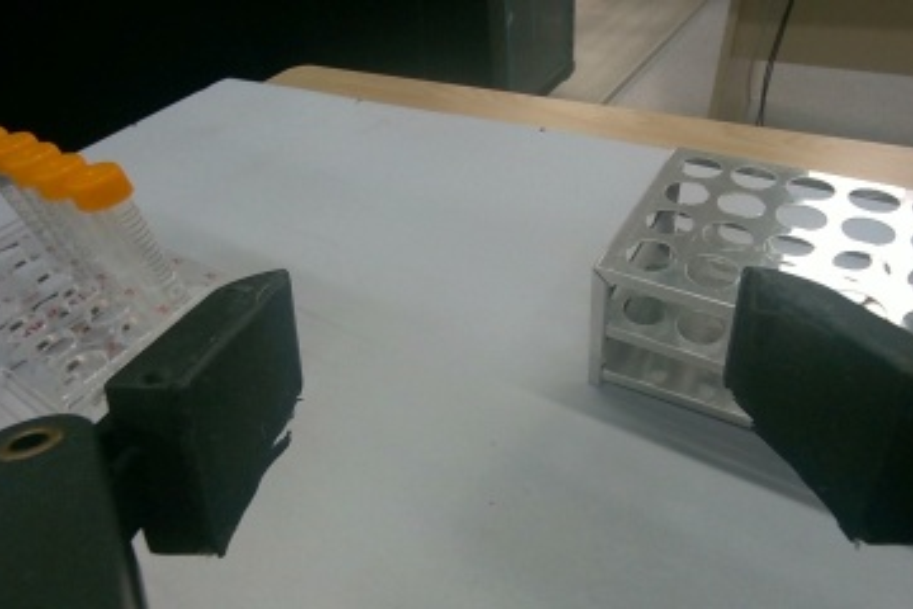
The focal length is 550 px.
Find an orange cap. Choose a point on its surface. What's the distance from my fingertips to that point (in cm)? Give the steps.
Where the fingertips would meet: pixel (517, 336), depth ≈ 11.2 cm
Orange cap: pixel (100, 183), depth ≈ 20.8 cm
Forward = object depth - fingertip depth = 20.8 - 11.2 = 9.6 cm
Right of the fingertips ≈ -15.1 cm
Down from the fingertips ≈ -5.2 cm
Straight-line distance = √(forward² + right² + down²) = √(9.6² + (-15.1)² + (-5.2)²) = 18.6 cm
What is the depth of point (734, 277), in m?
0.202
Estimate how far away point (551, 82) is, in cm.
192.9
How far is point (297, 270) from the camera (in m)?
0.354
